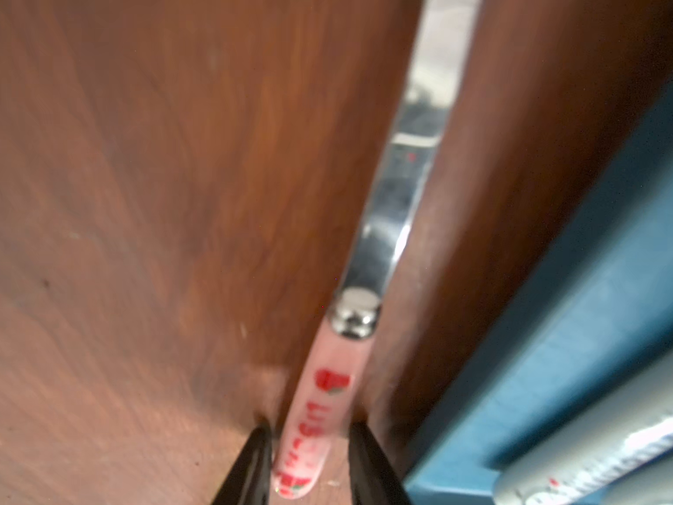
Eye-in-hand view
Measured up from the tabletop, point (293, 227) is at 0 millimeters.
